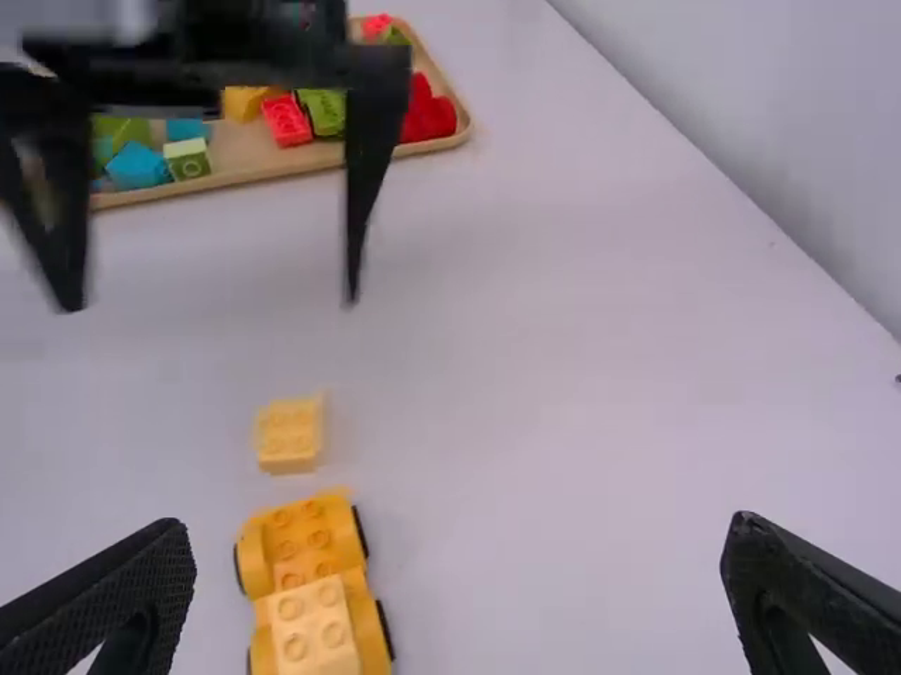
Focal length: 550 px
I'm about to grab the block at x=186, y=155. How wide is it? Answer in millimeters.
Something like 30 millimeters.
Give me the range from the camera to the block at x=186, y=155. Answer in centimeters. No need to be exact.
Roughly 44 centimeters.
